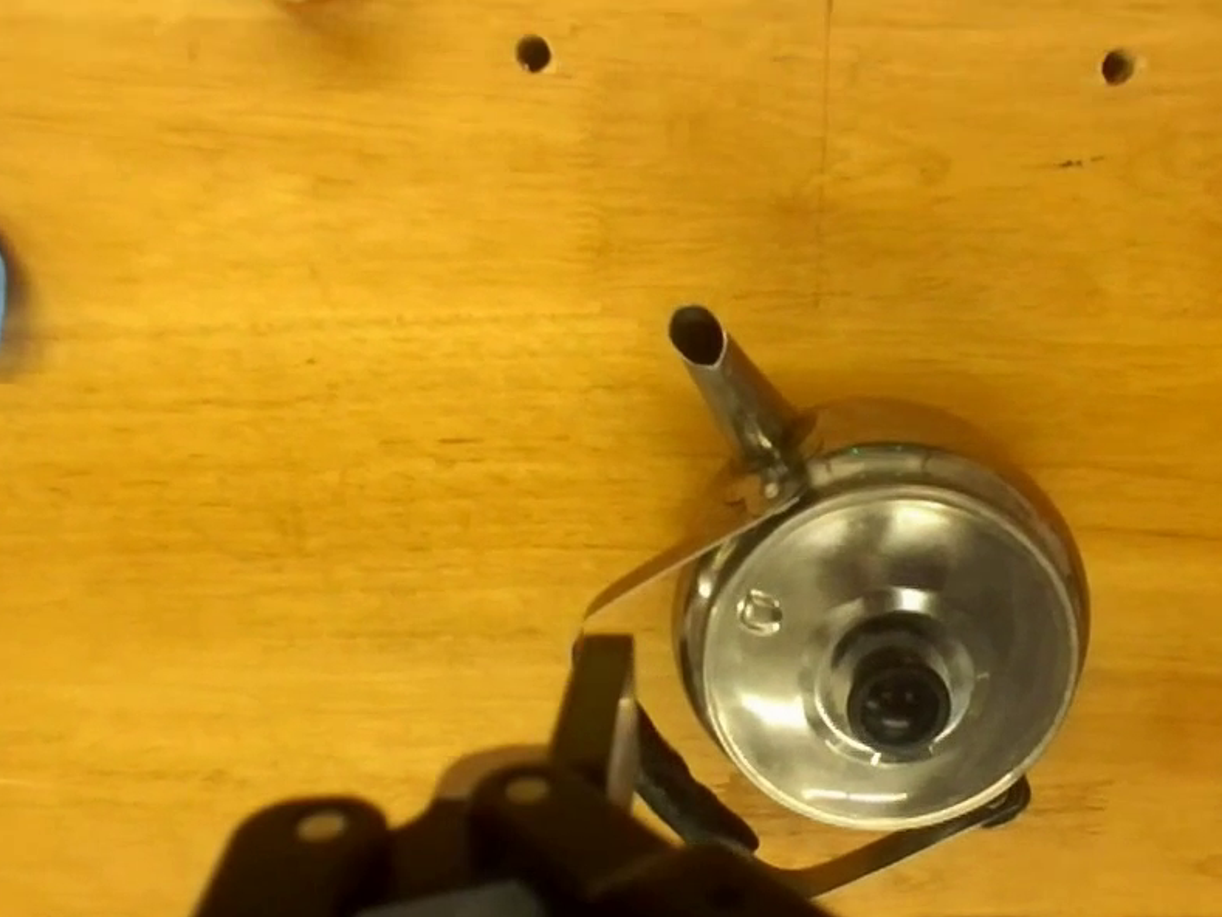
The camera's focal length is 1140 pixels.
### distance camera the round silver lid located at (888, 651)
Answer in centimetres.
26.8 centimetres

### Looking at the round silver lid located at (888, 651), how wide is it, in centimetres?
9.2 centimetres

